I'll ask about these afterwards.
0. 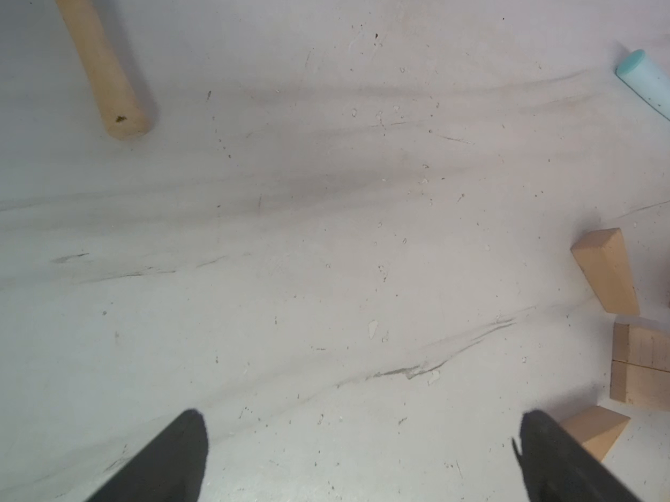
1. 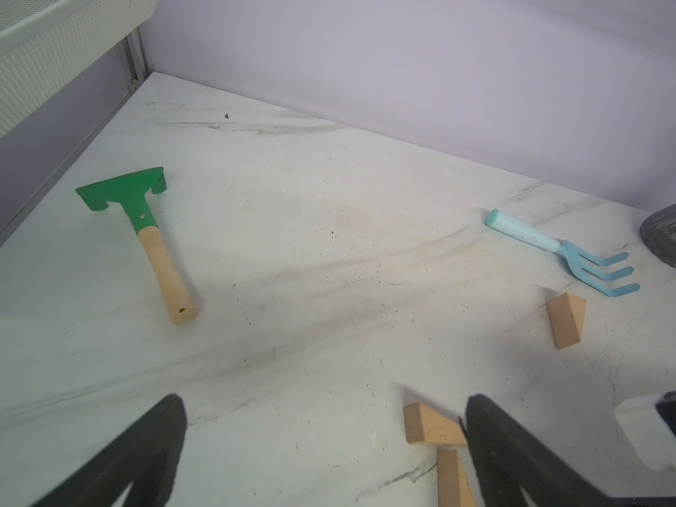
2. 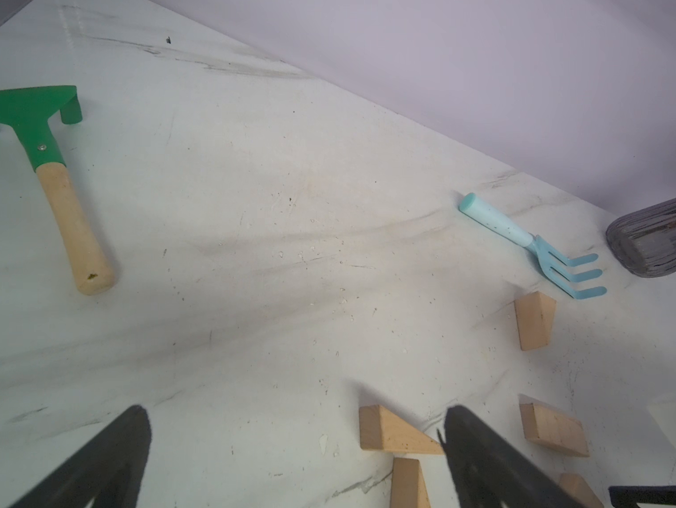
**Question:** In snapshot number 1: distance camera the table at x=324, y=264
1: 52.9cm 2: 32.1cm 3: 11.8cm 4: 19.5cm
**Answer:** 2: 32.1cm

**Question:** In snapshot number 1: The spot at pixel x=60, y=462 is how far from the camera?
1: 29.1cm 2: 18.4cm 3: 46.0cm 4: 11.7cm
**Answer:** 2: 18.4cm

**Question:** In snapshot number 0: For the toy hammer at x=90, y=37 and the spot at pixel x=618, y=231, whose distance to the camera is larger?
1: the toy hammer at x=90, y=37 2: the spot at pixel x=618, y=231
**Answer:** 2: the spot at pixel x=618, y=231

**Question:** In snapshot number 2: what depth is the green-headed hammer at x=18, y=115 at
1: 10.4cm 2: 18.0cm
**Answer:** 2: 18.0cm

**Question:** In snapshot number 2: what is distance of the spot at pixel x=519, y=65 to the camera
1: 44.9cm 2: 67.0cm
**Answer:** 1: 44.9cm

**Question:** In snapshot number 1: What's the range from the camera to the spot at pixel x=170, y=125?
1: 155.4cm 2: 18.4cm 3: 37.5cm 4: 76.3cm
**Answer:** 3: 37.5cm

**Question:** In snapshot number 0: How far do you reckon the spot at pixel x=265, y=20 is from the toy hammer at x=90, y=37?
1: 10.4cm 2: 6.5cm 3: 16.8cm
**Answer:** 1: 10.4cm

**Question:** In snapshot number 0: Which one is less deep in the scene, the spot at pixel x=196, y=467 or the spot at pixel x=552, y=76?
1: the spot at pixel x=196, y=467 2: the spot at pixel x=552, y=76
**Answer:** 1: the spot at pixel x=196, y=467

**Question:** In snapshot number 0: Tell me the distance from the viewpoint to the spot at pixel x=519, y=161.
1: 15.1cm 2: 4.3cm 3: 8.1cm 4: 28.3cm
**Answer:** 4: 28.3cm

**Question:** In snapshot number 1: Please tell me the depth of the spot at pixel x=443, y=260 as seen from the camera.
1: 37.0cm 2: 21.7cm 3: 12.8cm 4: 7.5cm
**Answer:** 1: 37.0cm

